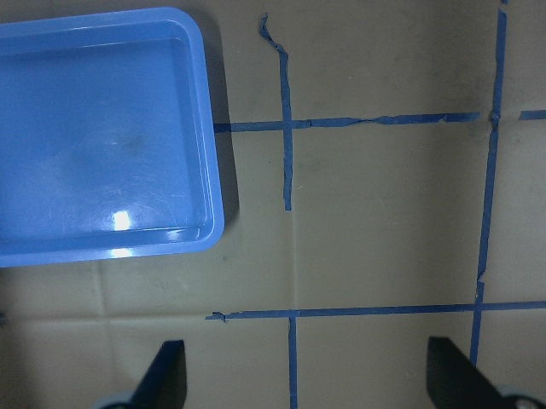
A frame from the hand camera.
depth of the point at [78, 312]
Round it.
52 centimetres

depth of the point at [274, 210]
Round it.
48 centimetres

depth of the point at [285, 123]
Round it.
46 centimetres

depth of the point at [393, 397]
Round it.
54 centimetres

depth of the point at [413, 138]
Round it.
46 centimetres

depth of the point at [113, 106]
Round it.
46 centimetres

